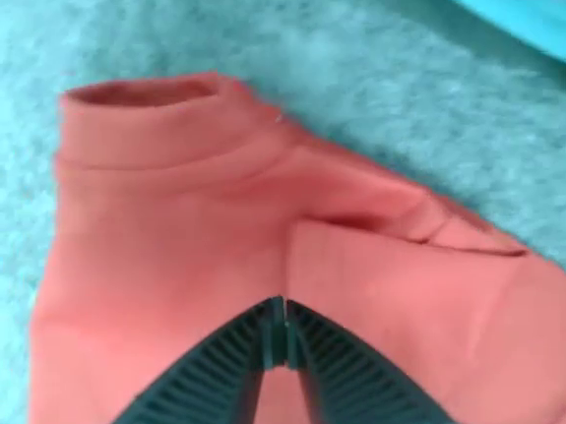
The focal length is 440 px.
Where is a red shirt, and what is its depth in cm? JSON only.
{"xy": [174, 212], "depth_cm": 13.6}
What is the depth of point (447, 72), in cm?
14.5
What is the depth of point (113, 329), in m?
0.141
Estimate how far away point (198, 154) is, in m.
0.124
